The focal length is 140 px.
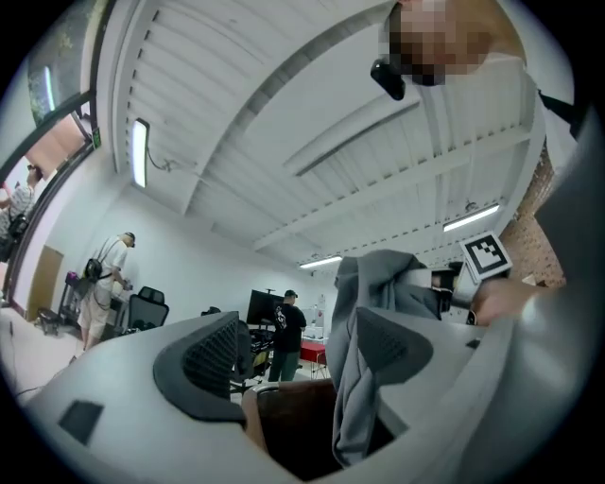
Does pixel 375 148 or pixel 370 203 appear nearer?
pixel 375 148

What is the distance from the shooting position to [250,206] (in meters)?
2.428

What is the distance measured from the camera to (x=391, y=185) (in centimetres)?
166.4

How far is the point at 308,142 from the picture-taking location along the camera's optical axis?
3.806 feet

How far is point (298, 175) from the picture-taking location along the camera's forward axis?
150.4 centimetres

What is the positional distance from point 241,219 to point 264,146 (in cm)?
192.0

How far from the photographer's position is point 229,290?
2955 mm

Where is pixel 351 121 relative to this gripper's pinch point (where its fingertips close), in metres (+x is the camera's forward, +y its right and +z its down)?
(0.855, 0.431, -1.055)

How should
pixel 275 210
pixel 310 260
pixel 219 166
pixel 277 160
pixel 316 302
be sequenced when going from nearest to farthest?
pixel 277 160, pixel 219 166, pixel 275 210, pixel 310 260, pixel 316 302

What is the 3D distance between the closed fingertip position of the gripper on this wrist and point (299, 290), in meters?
4.865

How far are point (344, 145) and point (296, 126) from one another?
1.598 feet

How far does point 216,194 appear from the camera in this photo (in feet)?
7.277

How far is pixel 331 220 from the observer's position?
267.8cm

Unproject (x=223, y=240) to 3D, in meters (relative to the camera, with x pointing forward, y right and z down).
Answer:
(3.165, -1.806, 0.031)

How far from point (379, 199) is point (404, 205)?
0.511 m

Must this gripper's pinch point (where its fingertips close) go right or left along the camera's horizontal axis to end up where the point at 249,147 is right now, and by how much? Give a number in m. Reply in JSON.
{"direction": "left", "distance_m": 0.623}

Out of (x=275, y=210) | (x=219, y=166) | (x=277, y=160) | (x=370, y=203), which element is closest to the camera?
(x=277, y=160)

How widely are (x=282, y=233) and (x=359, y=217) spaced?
1.584 meters

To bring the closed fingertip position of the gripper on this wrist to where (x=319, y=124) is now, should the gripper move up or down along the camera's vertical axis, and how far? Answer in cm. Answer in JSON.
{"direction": "up", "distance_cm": 102.7}

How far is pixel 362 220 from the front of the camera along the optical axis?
102.04 inches

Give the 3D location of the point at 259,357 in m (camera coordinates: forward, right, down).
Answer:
(1.543, -0.532, 1.586)

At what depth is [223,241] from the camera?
124.47 inches

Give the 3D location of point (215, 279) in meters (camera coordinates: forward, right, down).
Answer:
(2.782, -1.834, 0.874)

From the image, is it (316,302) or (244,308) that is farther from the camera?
(316,302)

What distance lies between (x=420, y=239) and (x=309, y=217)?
2909 millimetres

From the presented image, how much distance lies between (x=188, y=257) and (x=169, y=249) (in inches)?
16.29

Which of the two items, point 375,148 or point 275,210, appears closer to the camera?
point 375,148
